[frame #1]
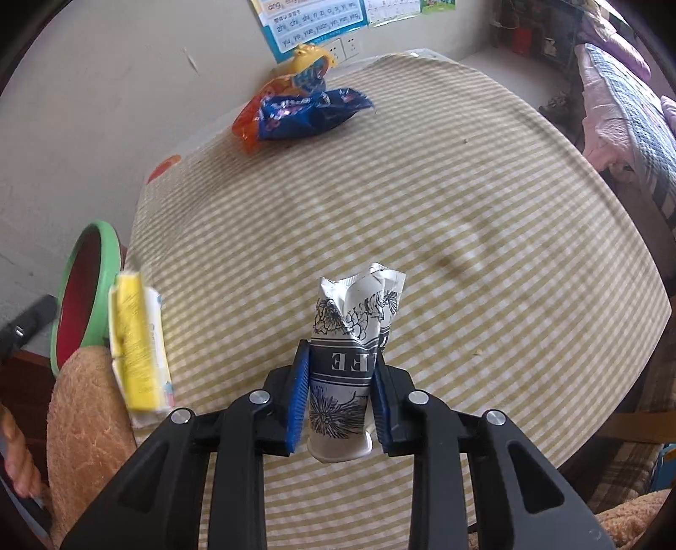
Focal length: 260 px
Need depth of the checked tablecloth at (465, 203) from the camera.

approx. 7.0 in

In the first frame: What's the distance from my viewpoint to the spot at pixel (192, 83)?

approx. 14.5 in

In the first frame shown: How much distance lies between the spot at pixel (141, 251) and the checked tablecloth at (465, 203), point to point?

approx. 13.2 in

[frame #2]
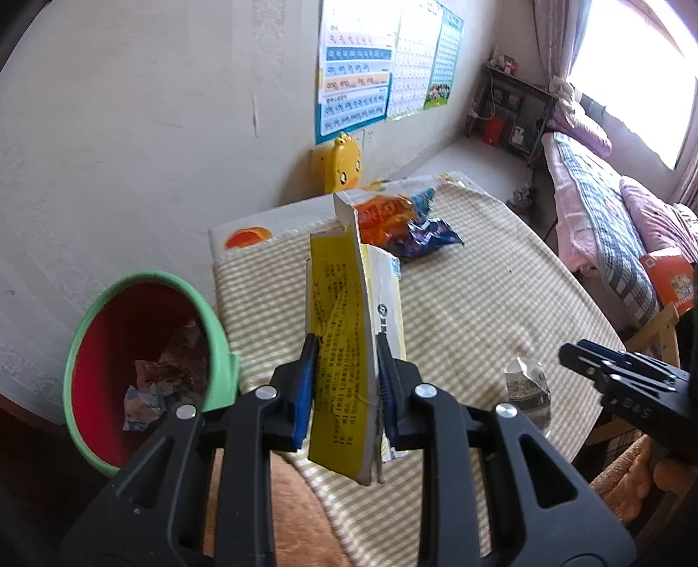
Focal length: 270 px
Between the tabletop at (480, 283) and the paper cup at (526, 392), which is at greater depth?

the tabletop

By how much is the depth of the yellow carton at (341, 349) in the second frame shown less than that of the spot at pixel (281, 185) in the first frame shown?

4.6 in

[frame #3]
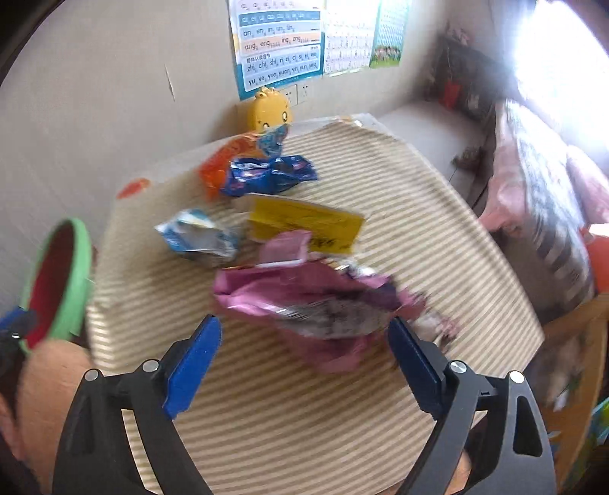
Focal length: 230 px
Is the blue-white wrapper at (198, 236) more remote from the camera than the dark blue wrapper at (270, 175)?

no

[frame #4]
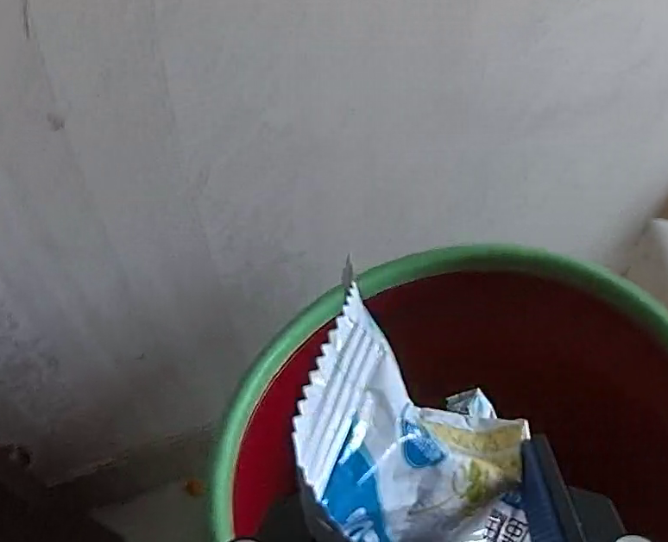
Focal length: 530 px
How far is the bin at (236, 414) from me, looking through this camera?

approx. 8.9 in

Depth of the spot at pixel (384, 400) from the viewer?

approx. 3.4 in

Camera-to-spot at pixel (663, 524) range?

approx. 8.5 in

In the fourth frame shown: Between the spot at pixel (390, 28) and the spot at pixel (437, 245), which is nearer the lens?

the spot at pixel (390, 28)

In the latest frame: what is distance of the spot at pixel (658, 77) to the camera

approx. 16.9 in

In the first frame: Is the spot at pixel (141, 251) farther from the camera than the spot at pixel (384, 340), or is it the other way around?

the spot at pixel (141, 251)

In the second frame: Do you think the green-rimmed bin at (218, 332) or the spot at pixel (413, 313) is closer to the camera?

the green-rimmed bin at (218, 332)

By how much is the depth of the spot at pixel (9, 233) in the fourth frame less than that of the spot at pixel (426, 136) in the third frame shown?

34.8 in

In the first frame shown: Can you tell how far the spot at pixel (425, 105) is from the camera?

approx. 9.0 in

